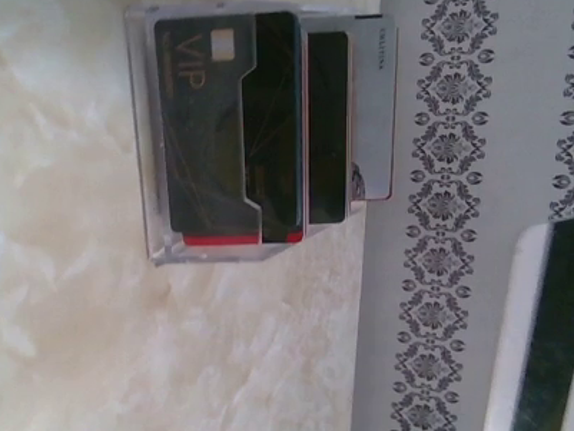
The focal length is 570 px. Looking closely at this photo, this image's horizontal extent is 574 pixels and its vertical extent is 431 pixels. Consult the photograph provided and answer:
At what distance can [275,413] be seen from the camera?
404 millimetres

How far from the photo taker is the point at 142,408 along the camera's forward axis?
242mm

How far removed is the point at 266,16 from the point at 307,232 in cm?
9.2

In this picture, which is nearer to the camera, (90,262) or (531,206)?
(90,262)

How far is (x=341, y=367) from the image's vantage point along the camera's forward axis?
1.874ft

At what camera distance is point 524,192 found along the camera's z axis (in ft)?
1.938

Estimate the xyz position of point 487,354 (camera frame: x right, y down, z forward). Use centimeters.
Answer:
(20.9, 14.7, 61.3)

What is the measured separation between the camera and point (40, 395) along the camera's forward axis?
18.3 cm

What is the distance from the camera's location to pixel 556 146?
22.79 inches

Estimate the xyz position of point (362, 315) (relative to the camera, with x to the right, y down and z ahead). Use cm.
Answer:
(8.5, 11.5, 65.5)

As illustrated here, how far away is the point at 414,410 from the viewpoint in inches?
25.33

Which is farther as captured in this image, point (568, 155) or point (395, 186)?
point (395, 186)

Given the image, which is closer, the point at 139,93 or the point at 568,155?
the point at 139,93

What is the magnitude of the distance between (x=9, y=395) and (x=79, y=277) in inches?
1.91

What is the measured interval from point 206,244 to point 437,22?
0.460m

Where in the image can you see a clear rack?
(146, 125)

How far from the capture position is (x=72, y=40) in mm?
189

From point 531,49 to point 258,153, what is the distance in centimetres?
44.5
